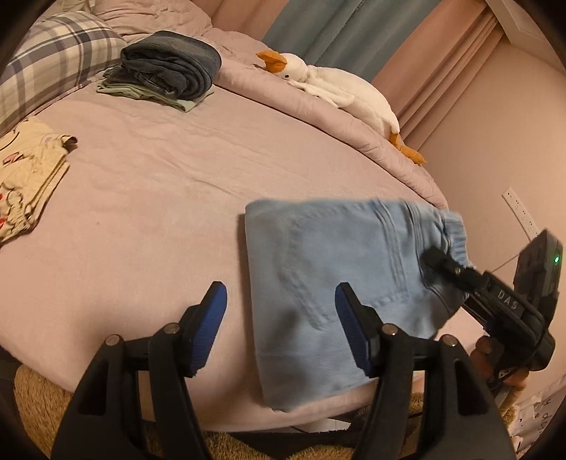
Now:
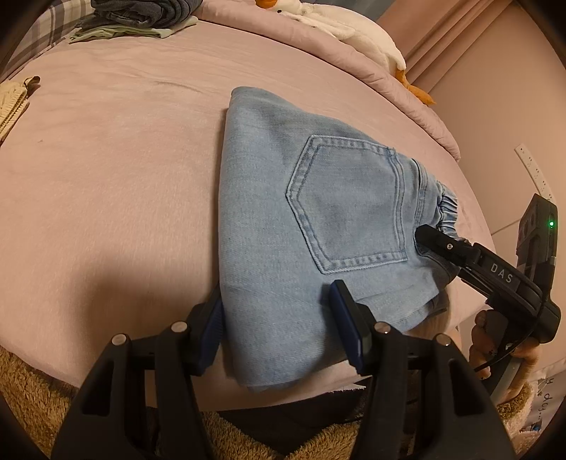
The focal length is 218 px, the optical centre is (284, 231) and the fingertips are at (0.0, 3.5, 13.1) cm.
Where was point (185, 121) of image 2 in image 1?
[222, 225]
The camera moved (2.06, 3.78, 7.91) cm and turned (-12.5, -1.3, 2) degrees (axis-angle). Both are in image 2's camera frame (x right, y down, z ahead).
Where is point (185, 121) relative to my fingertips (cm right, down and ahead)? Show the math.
In image 1: (222, 225)
Lens distortion: too large to triangulate
Depth: about 15.3 cm
Right of the camera: about -8.4 cm
Down from the camera: about -9.3 cm
From the fingertips = (right, down, depth) - fingertips = (-8.4, -9.3, 15.3) - (0.0, 3.5, 13.1) = (-8.4, -12.8, 2.2) cm
Between the fingers? no
